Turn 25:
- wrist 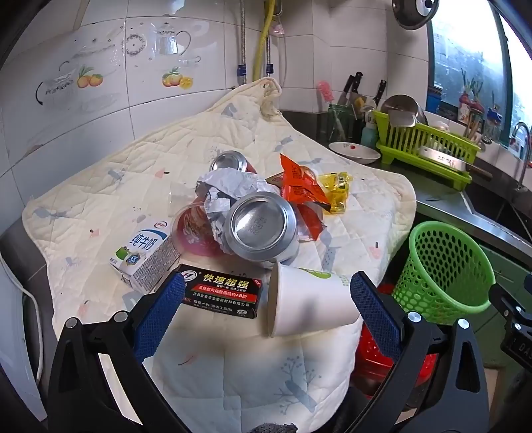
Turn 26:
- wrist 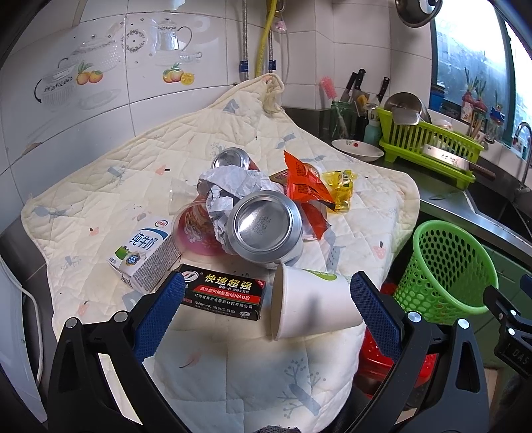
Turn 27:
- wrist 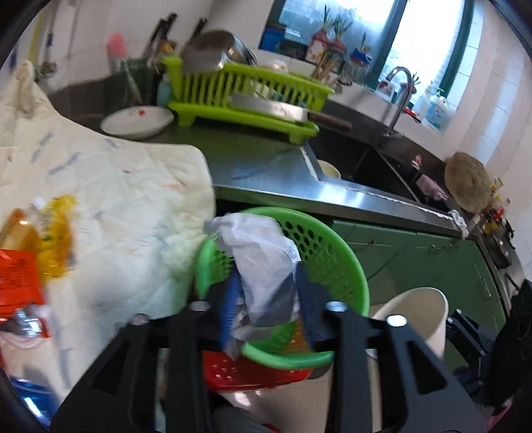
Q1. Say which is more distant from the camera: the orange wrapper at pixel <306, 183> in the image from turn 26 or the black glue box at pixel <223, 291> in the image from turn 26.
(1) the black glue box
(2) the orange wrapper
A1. 2

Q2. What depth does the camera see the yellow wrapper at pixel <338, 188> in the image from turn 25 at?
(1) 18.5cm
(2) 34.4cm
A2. 2

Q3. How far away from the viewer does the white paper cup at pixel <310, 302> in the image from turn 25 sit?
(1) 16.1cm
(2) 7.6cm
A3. 1

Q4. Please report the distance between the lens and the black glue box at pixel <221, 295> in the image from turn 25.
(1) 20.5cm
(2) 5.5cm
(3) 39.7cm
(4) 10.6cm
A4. 1

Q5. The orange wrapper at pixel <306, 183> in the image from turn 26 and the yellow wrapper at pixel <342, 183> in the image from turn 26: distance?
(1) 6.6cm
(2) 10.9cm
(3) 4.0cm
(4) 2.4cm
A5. 2

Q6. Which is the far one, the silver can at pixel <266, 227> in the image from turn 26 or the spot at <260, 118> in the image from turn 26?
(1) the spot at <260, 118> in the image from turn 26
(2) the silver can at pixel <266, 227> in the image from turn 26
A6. 1

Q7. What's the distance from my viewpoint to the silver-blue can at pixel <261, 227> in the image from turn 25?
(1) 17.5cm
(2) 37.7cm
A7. 1

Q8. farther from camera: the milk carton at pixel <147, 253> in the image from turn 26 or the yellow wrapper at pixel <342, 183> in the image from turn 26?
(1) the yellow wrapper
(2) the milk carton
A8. 1

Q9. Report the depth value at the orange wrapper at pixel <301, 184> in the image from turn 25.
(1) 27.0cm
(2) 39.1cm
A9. 1

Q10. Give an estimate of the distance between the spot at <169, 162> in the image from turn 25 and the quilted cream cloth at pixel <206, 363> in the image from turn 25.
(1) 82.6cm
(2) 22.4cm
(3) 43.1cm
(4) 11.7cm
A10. 3

